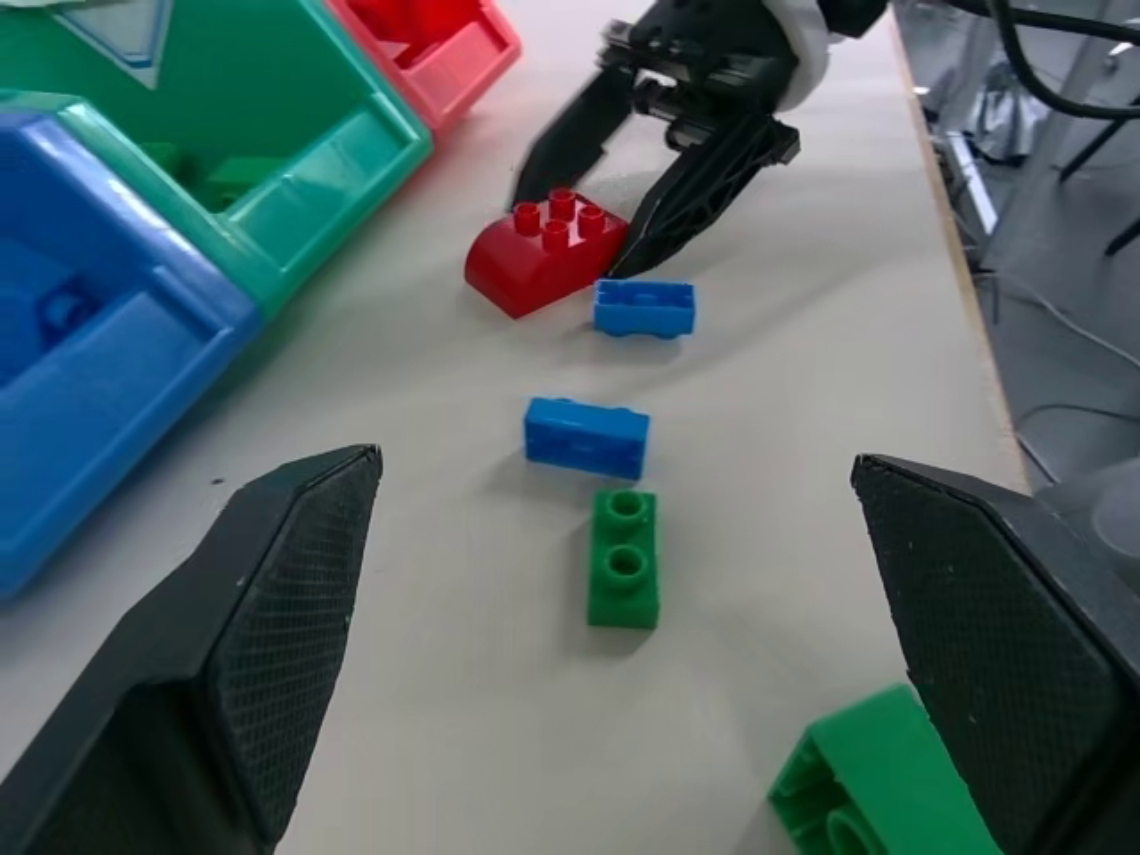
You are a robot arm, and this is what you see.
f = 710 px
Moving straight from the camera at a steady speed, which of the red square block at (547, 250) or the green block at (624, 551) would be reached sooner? the green block
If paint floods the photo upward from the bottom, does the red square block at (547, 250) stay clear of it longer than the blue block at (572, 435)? yes
